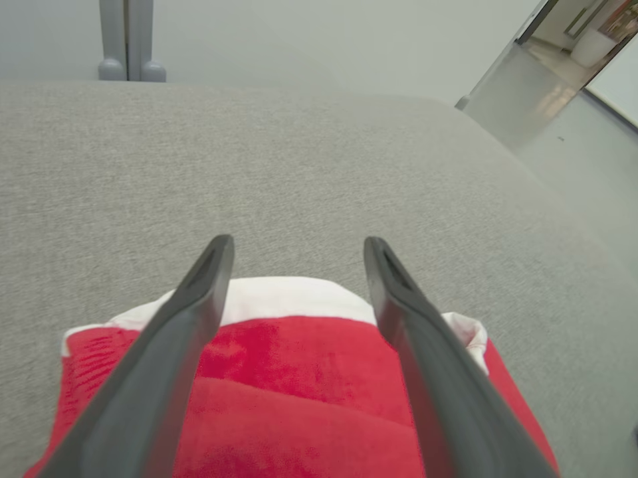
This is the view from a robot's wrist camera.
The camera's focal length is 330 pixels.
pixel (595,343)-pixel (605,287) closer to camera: Pixel (595,343).
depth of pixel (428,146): 42.4cm.
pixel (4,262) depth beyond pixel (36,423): 2.7cm.
